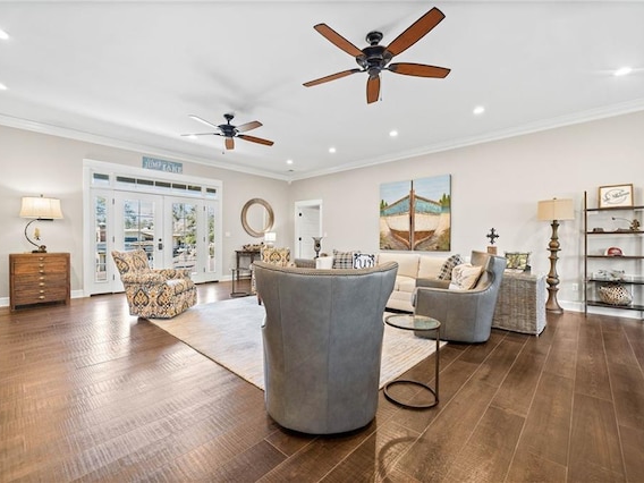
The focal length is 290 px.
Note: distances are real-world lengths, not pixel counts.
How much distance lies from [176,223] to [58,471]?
586 centimetres

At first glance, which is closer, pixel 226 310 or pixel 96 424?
pixel 96 424

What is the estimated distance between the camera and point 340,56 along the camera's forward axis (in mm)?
3059

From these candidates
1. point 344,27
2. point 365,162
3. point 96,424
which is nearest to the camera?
point 96,424

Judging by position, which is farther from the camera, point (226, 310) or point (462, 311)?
point (226, 310)

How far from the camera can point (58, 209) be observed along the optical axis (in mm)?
4830

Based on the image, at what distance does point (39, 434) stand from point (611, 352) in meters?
4.68

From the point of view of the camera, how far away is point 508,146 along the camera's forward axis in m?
5.16

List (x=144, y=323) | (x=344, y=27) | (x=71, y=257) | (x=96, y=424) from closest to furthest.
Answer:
(x=96, y=424) → (x=344, y=27) → (x=144, y=323) → (x=71, y=257)

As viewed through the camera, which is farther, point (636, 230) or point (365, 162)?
point (365, 162)

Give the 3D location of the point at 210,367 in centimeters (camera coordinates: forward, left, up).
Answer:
(256, 99, -111)

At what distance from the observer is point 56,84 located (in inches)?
142

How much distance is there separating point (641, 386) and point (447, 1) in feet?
11.0

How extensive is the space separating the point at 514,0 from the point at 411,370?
10.3ft

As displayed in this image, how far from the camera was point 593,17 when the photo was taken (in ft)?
8.33

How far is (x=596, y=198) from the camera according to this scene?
4405 millimetres

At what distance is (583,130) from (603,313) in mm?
2756

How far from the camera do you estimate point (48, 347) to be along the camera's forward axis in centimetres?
294

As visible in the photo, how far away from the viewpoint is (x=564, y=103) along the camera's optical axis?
414cm

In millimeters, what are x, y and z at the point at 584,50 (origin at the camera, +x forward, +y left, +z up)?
(2959, -2617, 1906)

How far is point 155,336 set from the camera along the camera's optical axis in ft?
11.0

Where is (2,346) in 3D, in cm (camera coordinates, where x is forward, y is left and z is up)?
(294, 325, -107)

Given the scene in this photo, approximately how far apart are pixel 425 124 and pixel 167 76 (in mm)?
3835
